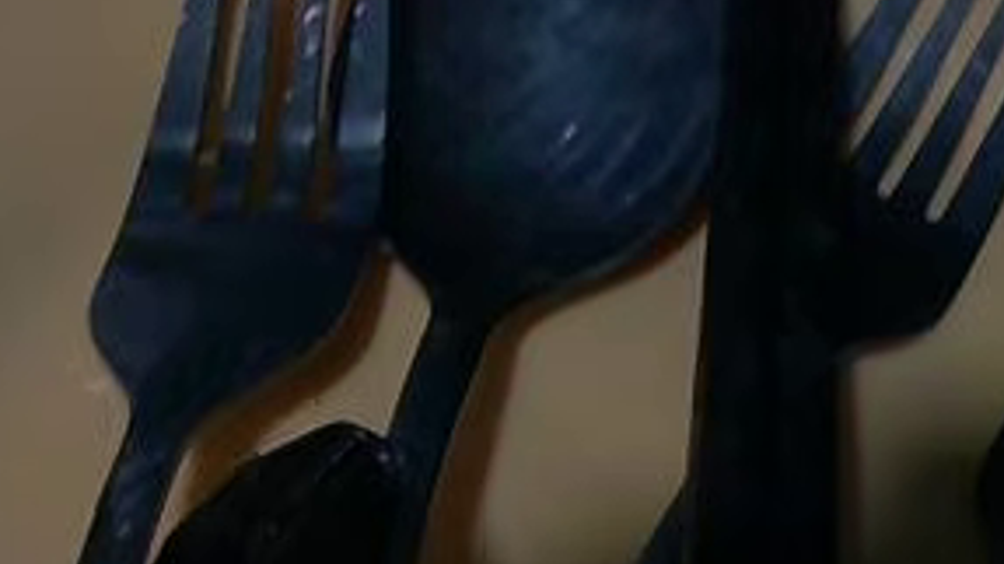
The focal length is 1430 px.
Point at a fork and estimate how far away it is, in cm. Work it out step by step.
Position in the image: (236, 267)
Opposite edges: (111, 259), (335, 327)
Apparent size = √((335 − 111)² + (327 − 259)²) = 234 px
True size ≈ 2.1 cm
Distance from the camera = focal length × true size ÷ apparent size = 1430 × 2.1 ÷ 234 = 12.8 cm
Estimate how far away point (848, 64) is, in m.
0.150
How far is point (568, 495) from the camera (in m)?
0.123
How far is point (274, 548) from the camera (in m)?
0.083
